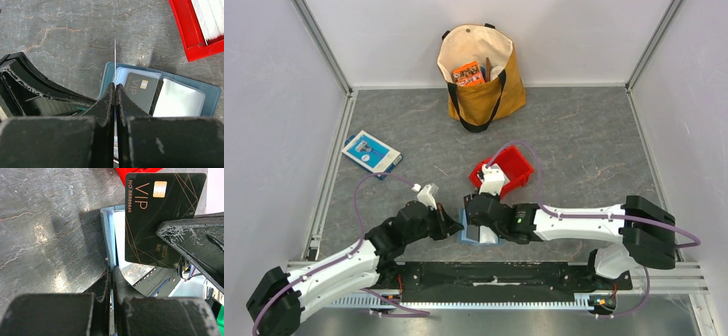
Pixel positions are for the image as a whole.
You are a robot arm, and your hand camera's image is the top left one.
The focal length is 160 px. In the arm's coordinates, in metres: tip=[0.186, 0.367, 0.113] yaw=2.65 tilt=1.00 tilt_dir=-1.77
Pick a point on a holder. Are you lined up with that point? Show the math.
Holder: pixel (212, 93)
Going straight down, the gripper lands at: (143, 83)
Offset right in the image ≈ 0.090 m
Offset up in the image ≈ -0.011 m
Image right, in the arm's axes = (cos(yaw), sin(yaw)) = (cos(2.65), sin(2.65)) = (-0.882, 0.472)
Image up, in the arm's axes = (-sin(yaw), cos(yaw)) = (-0.472, -0.882)
Move = offset right × image right + offset up × image up = 0.090 × (-0.882, 0.472) + (-0.011) × (-0.472, -0.882) = (-0.074, 0.052) m
New position = tip + move = (0.186, 0.367) + (-0.074, 0.052) = (0.112, 0.419) m
Length of the move = √((-0.074)² + 0.052²) = 0.090 m
Lined up (within 0.02 m)? 0.090 ≥ 0.02, so no
